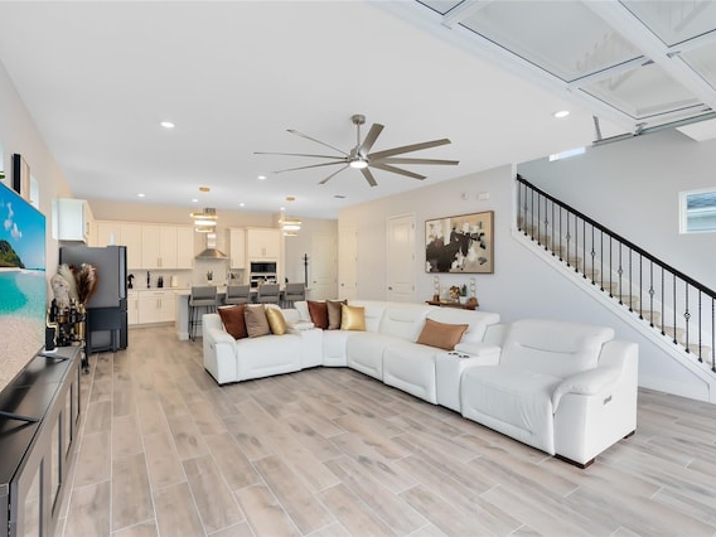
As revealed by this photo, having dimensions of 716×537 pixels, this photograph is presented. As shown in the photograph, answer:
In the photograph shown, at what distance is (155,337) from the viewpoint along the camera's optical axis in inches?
284

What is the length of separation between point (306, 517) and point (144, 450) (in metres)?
1.50

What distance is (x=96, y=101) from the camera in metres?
3.34

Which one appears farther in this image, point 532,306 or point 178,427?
point 532,306

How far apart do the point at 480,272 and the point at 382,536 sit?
14.7 feet

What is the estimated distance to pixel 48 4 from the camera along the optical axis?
7.07 feet

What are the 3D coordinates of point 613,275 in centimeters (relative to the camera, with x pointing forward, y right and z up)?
(529, 371, -10)

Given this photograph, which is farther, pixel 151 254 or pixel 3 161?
pixel 151 254

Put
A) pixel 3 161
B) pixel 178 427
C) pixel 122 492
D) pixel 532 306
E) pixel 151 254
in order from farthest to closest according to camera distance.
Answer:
pixel 151 254 > pixel 532 306 > pixel 178 427 > pixel 3 161 > pixel 122 492

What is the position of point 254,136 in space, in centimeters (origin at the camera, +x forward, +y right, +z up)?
(418, -115, 147)

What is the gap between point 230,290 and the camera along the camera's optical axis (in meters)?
6.95

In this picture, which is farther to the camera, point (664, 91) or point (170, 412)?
point (170, 412)

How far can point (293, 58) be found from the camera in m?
2.66

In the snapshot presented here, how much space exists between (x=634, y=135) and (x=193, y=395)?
518cm

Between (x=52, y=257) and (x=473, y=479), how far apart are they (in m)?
5.56

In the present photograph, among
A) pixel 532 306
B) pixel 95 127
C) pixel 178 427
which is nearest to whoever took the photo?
pixel 178 427

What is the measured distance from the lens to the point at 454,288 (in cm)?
609

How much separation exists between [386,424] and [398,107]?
111 inches

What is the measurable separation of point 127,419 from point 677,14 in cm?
486

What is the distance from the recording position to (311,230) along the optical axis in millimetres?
11033

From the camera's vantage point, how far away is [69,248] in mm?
5767

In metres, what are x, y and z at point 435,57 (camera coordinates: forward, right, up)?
(2.61, 0.55, 1.49)

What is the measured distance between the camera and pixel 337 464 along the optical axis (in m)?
2.54
